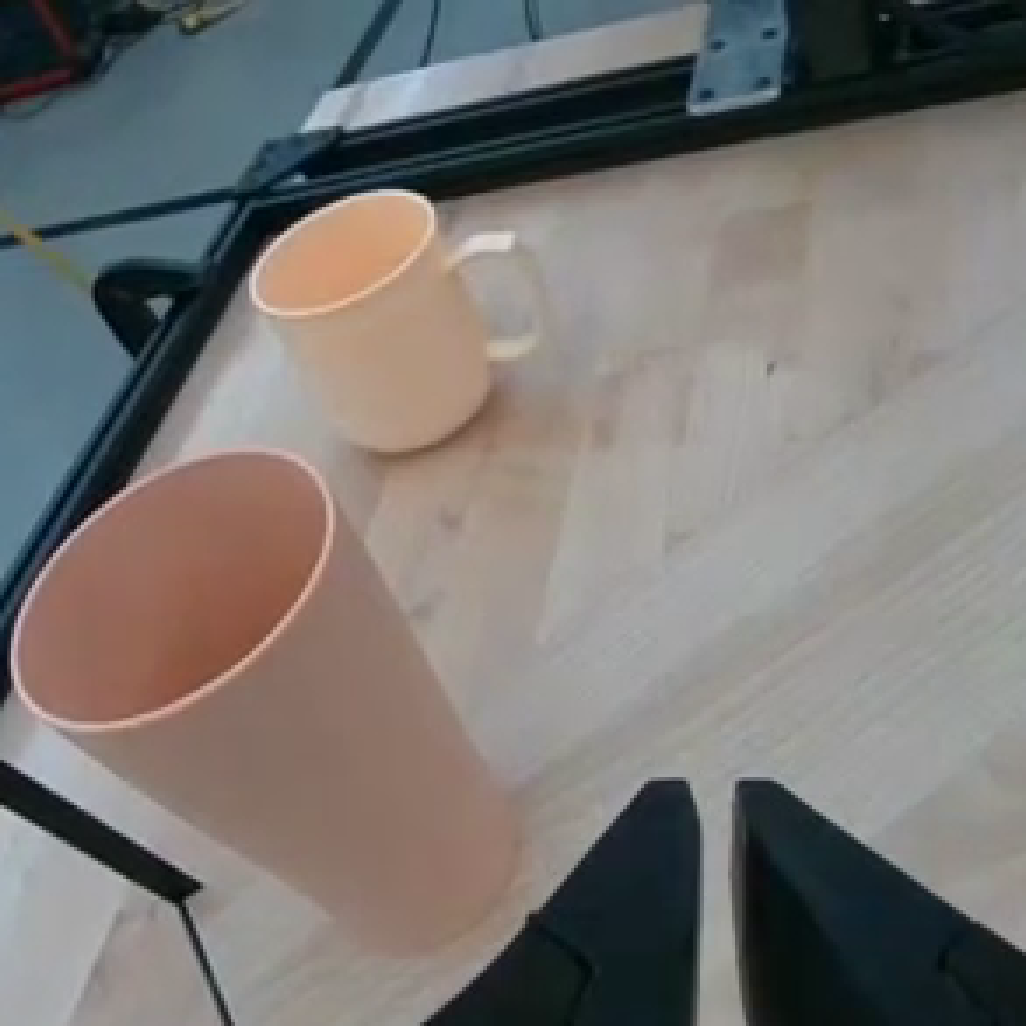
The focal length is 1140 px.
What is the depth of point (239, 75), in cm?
333.7
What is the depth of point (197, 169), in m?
2.98
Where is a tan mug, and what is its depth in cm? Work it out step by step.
Location: (365, 299)
Edge pixels: (306, 378), (507, 231)
Size in the image = √((507 − 306)² + (378 − 231)²) = 249 px
Physical size ≈ 10.6 cm
Distance = focal length × physical size ÷ size in the image = 1140 × 10.6 ÷ 249 = 48.5 cm
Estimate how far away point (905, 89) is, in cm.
57.9
